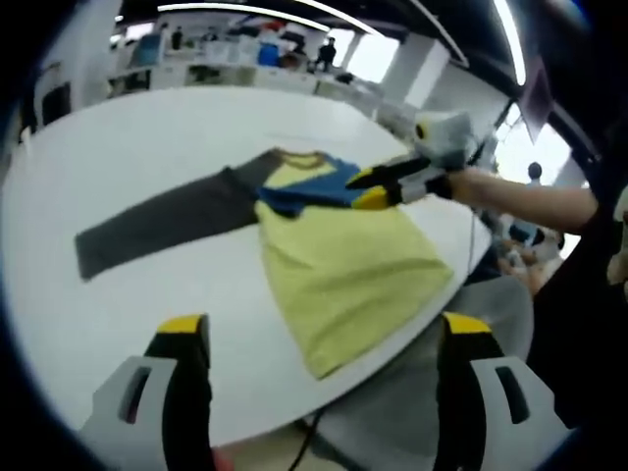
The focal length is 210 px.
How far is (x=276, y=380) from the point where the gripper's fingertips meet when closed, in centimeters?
12.8

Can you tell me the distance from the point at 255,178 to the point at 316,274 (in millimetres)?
220

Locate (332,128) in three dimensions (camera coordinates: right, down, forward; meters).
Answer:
(0.039, -0.392, 0.735)

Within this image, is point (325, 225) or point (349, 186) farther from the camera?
point (325, 225)

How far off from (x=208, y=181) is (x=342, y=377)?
36.9 centimetres

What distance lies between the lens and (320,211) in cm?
37.7

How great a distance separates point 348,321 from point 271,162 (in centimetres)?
34.5

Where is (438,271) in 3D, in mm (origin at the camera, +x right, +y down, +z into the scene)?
(245, 86, 385)

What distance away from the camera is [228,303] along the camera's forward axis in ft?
0.70

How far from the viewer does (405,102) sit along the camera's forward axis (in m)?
3.42

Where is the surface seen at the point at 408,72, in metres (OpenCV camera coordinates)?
(1.777, -3.236, 3.083)

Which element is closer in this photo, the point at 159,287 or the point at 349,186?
the point at 159,287

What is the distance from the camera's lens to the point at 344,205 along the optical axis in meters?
0.41

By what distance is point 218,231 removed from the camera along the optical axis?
0.27 meters

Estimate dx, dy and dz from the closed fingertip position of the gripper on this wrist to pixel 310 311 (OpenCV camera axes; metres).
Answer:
(-0.011, 0.050, 0.119)

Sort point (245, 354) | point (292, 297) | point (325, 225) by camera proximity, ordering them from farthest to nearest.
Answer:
point (325, 225) → point (292, 297) → point (245, 354)

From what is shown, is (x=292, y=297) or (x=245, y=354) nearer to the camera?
(x=245, y=354)

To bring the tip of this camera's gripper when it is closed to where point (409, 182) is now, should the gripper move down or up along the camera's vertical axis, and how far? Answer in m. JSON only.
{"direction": "up", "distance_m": 0.111}

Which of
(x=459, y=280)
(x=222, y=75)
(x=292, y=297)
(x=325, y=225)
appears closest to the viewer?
(x=292, y=297)

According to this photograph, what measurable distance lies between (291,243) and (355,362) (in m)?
0.19

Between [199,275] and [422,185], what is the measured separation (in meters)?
0.30

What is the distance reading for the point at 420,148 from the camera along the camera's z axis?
0.26 meters

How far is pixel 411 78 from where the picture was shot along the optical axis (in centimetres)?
309.0

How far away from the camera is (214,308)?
0.666 feet

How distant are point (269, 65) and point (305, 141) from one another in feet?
6.93

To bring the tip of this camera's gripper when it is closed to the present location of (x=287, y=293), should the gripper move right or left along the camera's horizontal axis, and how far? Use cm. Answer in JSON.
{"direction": "left", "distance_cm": 4.0}

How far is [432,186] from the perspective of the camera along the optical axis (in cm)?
23.8
